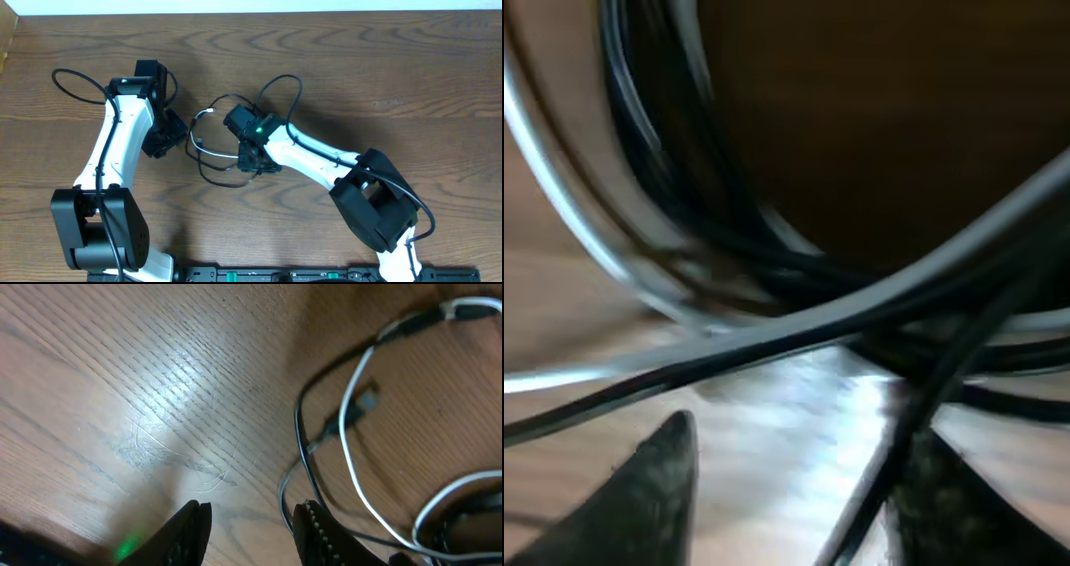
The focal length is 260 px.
Vertically, in the gripper's view, how far is the small plug at <365, 401> from the jaws' center line? In centimetres, please. Round it. Reply in plain English.
1 centimeter up relative to the gripper axis.
In this wrist-cam shot, is the small plug at <365, 401> on the left or the right side of the fingers? Reply in plain English.
Right.
Along the approach direction, how far must the gripper still advance to reach the small plug at <365, 401>? In centimetres, please. Round it. Reply in plain English.
Still 10 centimeters.
